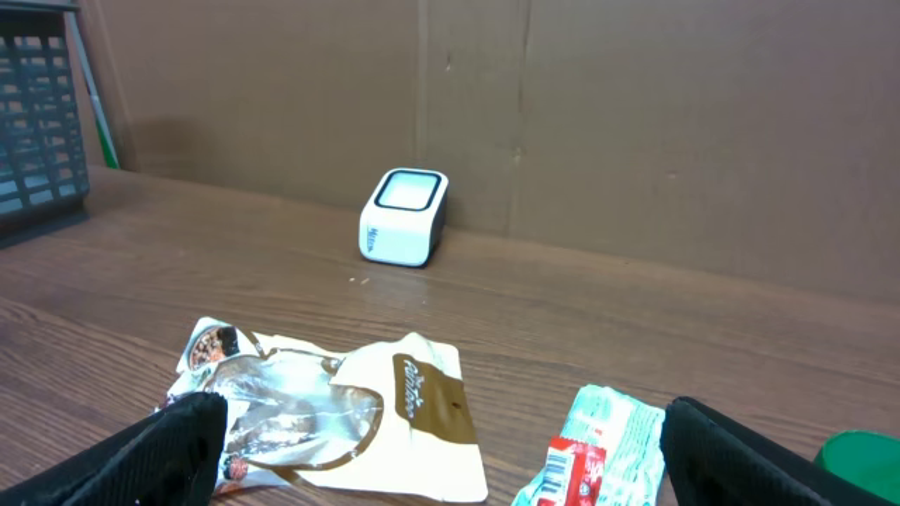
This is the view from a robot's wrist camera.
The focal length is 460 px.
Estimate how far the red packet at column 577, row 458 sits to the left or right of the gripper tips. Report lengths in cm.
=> 8.0 cm to the right
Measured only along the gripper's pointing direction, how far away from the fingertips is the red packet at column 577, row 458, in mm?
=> 129 mm
